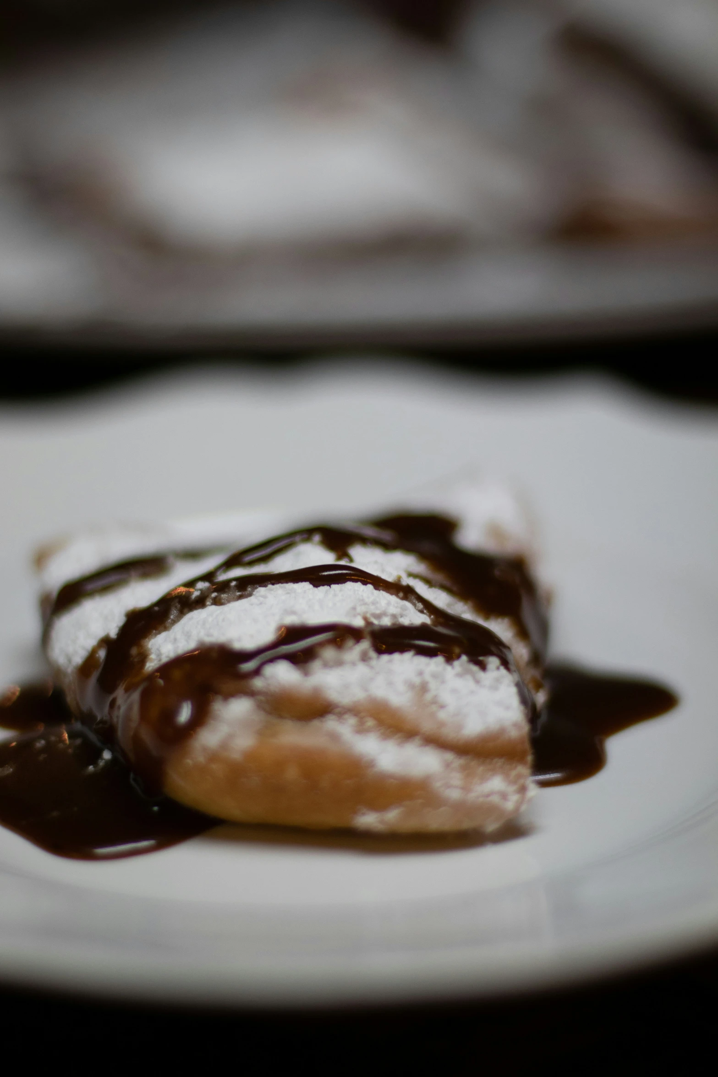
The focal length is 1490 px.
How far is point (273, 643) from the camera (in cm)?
23.9
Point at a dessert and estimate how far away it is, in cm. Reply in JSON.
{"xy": [313, 669], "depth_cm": 23.7}
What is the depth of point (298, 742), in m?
0.235
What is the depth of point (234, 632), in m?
0.241
